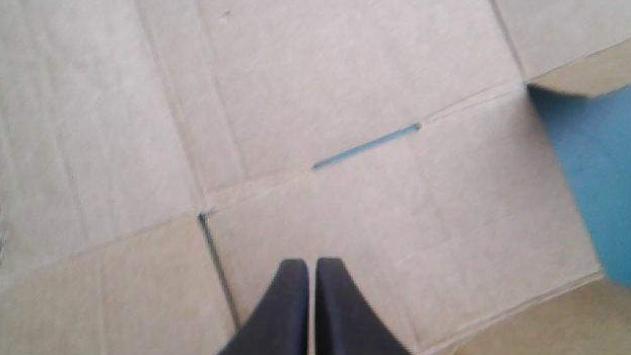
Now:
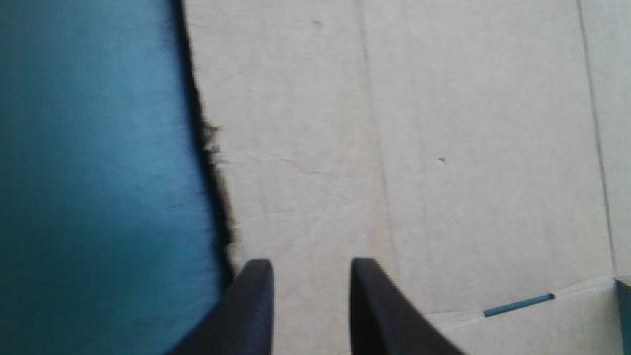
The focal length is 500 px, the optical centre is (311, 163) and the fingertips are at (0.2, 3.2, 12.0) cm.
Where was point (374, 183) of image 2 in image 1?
[143, 61]
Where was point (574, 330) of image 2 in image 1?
[464, 157]
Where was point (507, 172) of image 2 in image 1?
[318, 3]
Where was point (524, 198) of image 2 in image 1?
[350, 23]
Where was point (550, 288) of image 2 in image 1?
[412, 118]
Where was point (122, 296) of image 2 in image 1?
out of view
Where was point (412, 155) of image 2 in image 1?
[187, 21]
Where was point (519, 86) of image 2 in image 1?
out of view
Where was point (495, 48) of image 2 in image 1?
out of view
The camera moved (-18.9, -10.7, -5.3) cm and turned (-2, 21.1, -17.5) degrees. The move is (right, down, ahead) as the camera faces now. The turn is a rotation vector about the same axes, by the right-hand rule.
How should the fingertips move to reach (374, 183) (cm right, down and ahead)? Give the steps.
Same point in image 1: (143, 61)
Lens distortion: small
Without the rotation = (143, 61) rotated by (2, -21.1, 17.5) degrees = (-48, -70)
Disparity in x = -48 - 374 = -422 px
Pixels from centre = -48 - 311 = -359 px
Depth = (focal length * move right - pixels from centre * move ahead) / disparity = (500 * (-18.9) - (-359) * (-5.3)) / (-422) = (-9450 - 1902.7) / (-422) = -11352.7 / (-422) = 26.9 cm
Right of the camera = (x - centre x) * depth / focal length = (374 - 311) * 26.9 / 500 = 3.4 cm
Down from the camera = (y - centre y) * depth / focal length = (183 - 163) * 26.9 / 500 = 1.1 cm
From the fingertips = (right, down, depth) - fingertips = (3.4, 1.1, 26.9) - (0.2, 3.2, 12.0) = (3.2, -2.1, 14.9) cm
Between the fingers? no
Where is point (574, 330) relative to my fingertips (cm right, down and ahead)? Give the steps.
Same point in image 1: (464, 157)
Lens distortion: small
Without the rotation = (464, 157) rotated by (2, -21.1, 17.5) degrees = (276, 157)
Disparity in x = 276 - 574 = -298 px
Pixels from centre = 276 - 311 = -35 px
Depth = (focal length * move right - pixels from centre * move ahead) / disparity = (500 * (-18.9) - (-35) * (-5.3)) / (-298) = (-9450 - 185.5) / (-298) = -9635.5 / (-298) = 32.3 cm
Right of the camera ≈ 16.8 cm
Down from the camera ≈ 10.6 cm
From the fingertips = (right, down, depth) - fingertips = (16.8, 10.6, 32.3) - (0.2, 3.2, 12.0) = (16.6, 7.4, 20.3) cm
Between the fingers? no
